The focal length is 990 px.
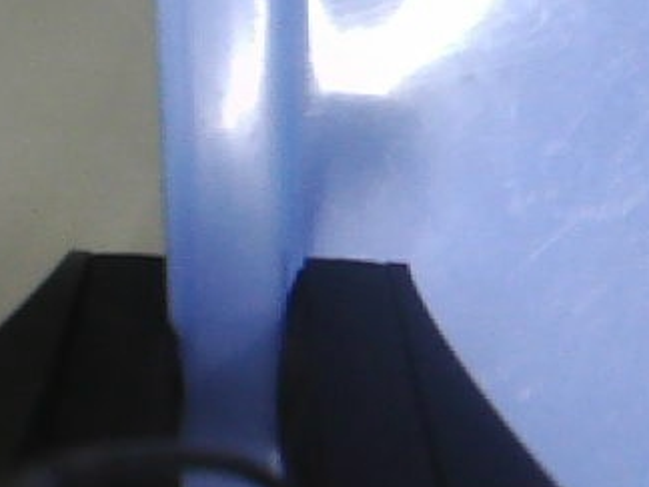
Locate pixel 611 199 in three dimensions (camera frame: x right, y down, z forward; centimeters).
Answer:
(4.5, -0.7, 16.4)

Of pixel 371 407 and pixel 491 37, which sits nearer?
pixel 371 407

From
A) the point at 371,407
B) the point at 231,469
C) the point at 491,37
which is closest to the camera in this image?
the point at 371,407

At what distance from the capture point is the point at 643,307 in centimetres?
17.2

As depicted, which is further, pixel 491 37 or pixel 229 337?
pixel 491 37

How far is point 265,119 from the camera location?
10.4 cm

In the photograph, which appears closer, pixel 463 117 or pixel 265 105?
pixel 265 105

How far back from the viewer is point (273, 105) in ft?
0.340

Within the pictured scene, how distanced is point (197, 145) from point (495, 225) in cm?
7.6

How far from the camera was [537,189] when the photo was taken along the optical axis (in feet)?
0.537

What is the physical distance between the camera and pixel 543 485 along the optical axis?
0.079 m

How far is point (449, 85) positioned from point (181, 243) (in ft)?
0.230

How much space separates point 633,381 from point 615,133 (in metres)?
0.043

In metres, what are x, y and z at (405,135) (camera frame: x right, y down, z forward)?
(0.013, -0.018, 0.162)

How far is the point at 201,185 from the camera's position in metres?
0.103

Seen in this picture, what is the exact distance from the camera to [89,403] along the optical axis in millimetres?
84

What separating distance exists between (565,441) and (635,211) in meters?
0.044

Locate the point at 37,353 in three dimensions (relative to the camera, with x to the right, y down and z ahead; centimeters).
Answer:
(-2.5, 1.0, 8.6)

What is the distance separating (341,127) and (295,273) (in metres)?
0.059

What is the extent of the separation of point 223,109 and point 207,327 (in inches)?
0.89

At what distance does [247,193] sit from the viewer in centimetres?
10.4

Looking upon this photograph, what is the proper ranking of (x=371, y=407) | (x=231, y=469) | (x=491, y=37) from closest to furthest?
1. (x=371, y=407)
2. (x=231, y=469)
3. (x=491, y=37)

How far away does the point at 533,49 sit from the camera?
15.6 cm
